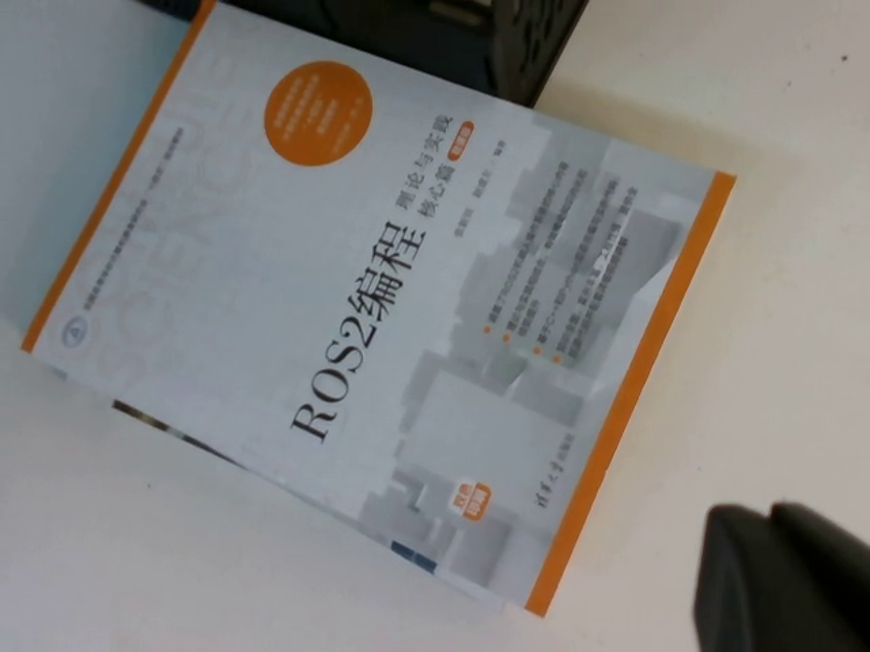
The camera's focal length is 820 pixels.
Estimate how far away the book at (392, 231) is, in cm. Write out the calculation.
Physical span ≈ 19.6 cm
Opposite edges: (281, 485), (456, 87)
Apparent span = √((456 − 281)² + (485 − 87)²) = 435 px
Distance from the camera = focal length × physical span ÷ apparent span = 820 × 19.6 ÷ 435 = 36.9 cm
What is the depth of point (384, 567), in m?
0.379
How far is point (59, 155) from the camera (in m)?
0.464
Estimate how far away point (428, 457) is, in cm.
34.3
